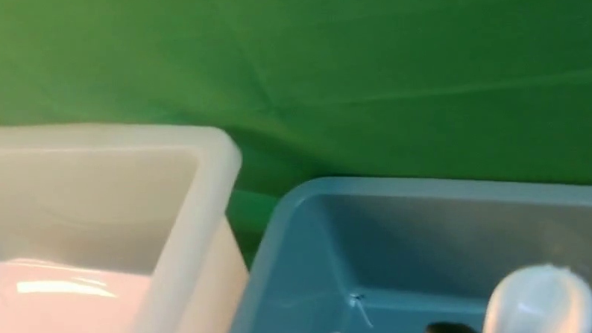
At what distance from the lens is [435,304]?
1.486ft

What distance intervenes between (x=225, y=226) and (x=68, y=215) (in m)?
0.178

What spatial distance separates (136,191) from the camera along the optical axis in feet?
1.593

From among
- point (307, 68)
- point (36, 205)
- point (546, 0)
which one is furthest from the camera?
point (36, 205)

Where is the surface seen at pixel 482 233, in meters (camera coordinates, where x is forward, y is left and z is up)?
(0.407, -0.110, -0.040)

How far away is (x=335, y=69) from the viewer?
362 mm

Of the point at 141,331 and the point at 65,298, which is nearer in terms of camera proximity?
the point at 141,331

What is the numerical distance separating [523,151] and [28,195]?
0.381 meters

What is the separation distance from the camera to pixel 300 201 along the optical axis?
0.436m

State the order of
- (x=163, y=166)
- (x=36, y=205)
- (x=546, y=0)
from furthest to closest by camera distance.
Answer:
(x=36, y=205), (x=163, y=166), (x=546, y=0)

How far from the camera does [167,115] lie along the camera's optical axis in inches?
17.39

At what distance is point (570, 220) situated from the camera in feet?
1.225

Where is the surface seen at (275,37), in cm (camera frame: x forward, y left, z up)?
(35.8, 1.1, 6.7)

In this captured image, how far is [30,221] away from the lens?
0.575 meters

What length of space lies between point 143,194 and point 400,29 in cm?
24.0

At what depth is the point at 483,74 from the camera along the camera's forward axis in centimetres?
33.4

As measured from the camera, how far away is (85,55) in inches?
16.53

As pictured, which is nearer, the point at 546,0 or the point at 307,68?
the point at 546,0

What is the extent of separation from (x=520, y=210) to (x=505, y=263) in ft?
0.167

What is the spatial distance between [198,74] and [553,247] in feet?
0.749

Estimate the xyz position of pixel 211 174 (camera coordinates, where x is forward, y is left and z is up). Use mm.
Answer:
(409, 51, -5)

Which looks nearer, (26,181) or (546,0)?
(546,0)

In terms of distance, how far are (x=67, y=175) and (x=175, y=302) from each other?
184mm
